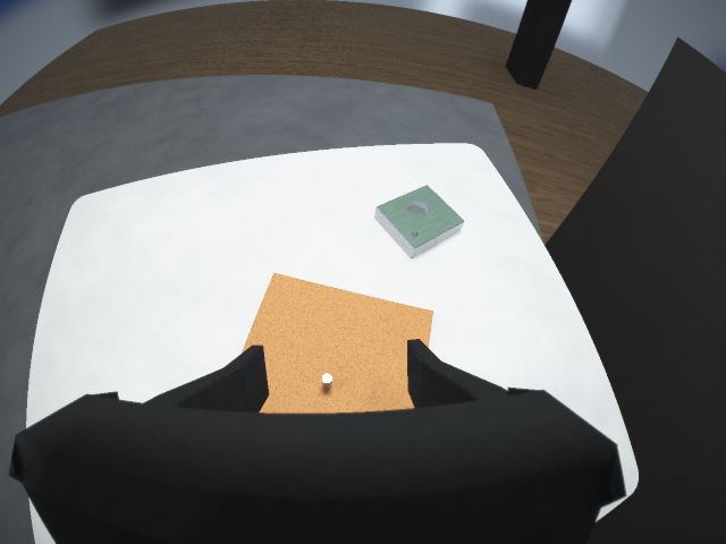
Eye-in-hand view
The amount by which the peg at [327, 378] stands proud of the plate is 0.020 m.
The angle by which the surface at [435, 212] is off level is 0°.
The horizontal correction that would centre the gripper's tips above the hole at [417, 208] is 0.193 m.
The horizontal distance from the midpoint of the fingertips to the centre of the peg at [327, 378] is 0.015 m.
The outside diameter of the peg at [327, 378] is 0.006 m.
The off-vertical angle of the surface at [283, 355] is 90°.
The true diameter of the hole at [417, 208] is 0.020 m.
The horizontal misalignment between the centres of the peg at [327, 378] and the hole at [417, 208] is 0.182 m.
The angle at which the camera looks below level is 57°.
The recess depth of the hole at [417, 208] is 0.007 m.
